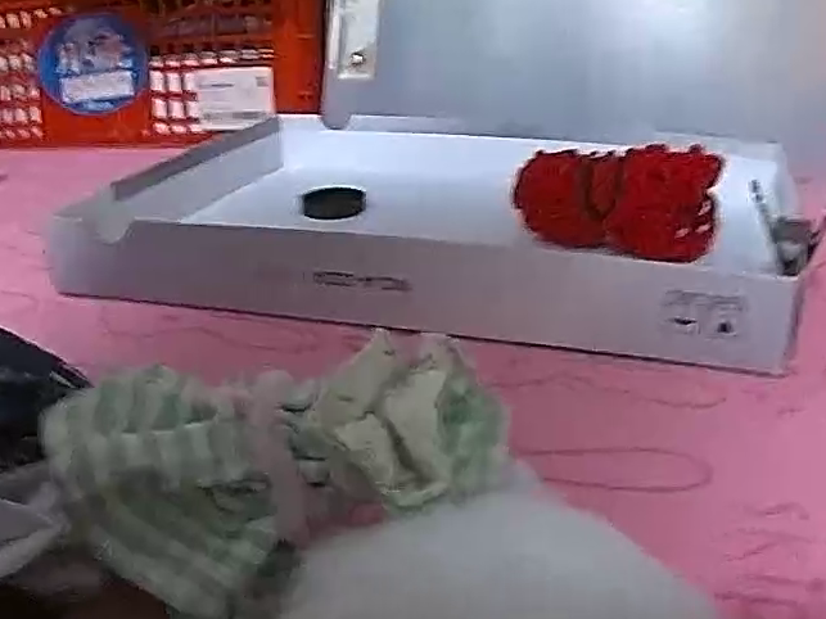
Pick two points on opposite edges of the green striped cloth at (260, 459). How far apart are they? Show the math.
Physical size: about 8.2 cm
Edges: (104, 567), (436, 339)
Size in the image = sqrt((436 - 104)^2 + (567 - 339)^2) = 403 px
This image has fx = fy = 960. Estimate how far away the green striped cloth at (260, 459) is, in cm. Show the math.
Distance from the camera = focal length * physical size / size in the image = 960 * 8.2 / 403 = 19.5 cm
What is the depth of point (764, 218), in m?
0.45
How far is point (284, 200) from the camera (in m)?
0.49
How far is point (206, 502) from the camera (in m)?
0.18
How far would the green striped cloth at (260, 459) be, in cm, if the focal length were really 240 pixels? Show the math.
Distance from the camera = focal length * physical size / size in the image = 240 * 8.2 / 403 = 4.9 cm
